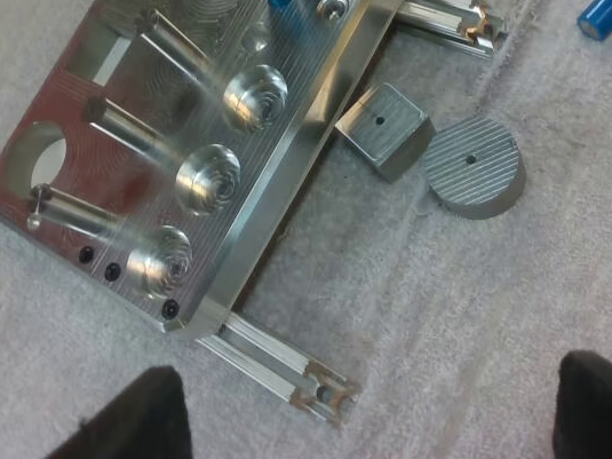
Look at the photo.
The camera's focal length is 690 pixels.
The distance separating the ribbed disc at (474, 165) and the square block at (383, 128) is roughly 5.6 centimeters.
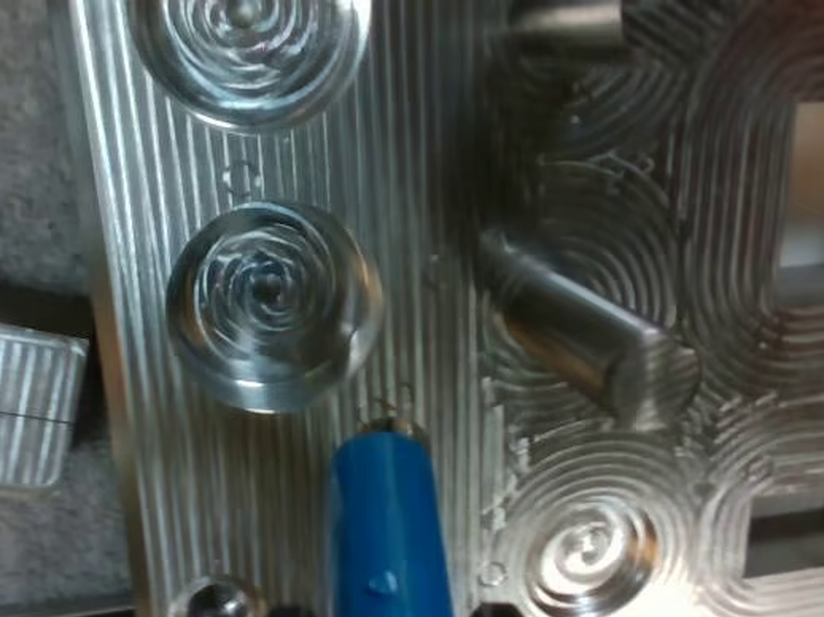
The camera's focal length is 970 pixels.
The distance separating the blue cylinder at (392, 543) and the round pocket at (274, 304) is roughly 8.0 centimeters.
